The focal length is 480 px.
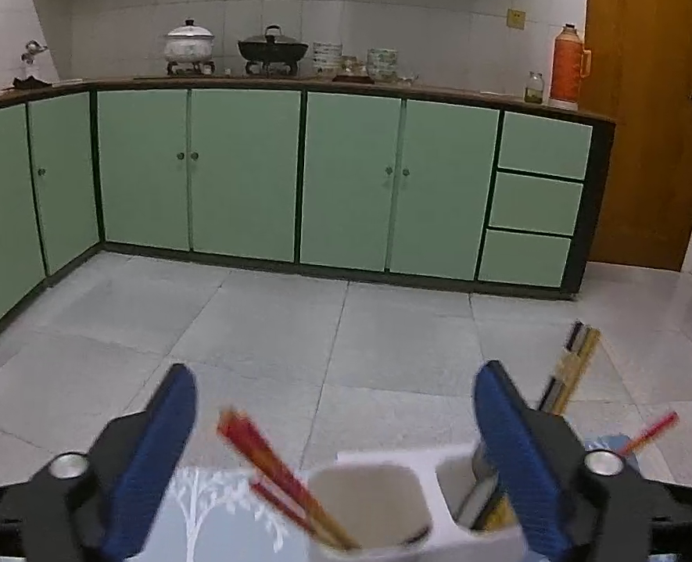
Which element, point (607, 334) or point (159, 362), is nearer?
point (159, 362)

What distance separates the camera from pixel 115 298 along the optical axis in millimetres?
1685

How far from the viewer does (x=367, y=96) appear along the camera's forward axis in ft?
5.402

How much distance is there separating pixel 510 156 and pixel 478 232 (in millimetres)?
323

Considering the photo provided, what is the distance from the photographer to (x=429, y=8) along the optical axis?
1938mm

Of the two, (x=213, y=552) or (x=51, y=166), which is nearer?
(x=213, y=552)

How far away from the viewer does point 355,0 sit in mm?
1958

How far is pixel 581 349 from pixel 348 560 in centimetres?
19.2

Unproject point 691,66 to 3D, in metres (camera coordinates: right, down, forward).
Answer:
(1.847, -1.084, 1.854)

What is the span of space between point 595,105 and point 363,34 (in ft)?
3.936

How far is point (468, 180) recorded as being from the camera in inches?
68.35

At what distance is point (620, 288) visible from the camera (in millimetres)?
2091

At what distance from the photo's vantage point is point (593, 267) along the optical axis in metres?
2.282

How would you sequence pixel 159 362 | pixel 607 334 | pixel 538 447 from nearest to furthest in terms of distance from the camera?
pixel 538 447
pixel 159 362
pixel 607 334

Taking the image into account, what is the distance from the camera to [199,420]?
3.845ft

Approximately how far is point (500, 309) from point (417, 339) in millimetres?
448

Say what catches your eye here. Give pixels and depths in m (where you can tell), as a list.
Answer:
- pale tiled floor [257,336]: 1.554 m
- white two-compartment utensil holder [398,539]

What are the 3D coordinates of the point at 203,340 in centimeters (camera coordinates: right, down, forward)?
(-45.8, 19.7, 150.0)
